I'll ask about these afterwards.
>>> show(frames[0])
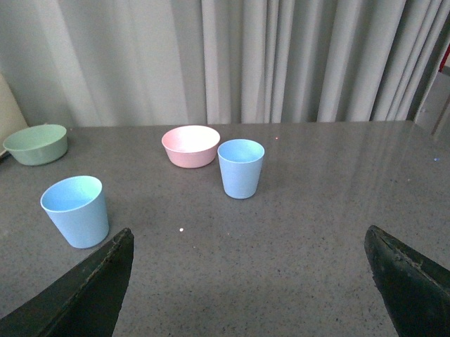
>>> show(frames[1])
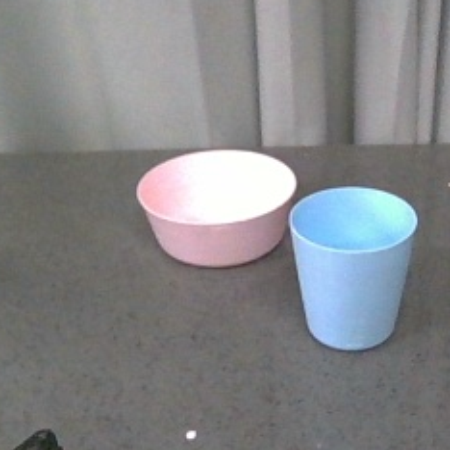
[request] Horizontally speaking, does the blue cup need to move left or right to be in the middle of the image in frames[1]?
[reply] Left.
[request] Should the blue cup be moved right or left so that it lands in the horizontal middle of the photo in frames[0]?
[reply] Right.
